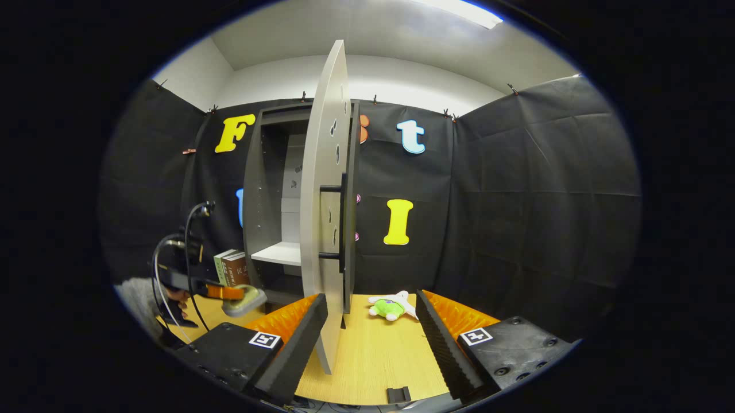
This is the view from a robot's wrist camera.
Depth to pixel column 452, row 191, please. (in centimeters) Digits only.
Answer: 118.2
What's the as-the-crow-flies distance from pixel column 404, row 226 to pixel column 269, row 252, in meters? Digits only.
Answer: 0.812
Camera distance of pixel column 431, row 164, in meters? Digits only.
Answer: 1.159
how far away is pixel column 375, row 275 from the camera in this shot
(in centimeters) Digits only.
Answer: 115.2
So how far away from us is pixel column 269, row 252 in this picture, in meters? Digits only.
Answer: 0.625
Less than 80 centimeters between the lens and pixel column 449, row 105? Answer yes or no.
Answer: No.
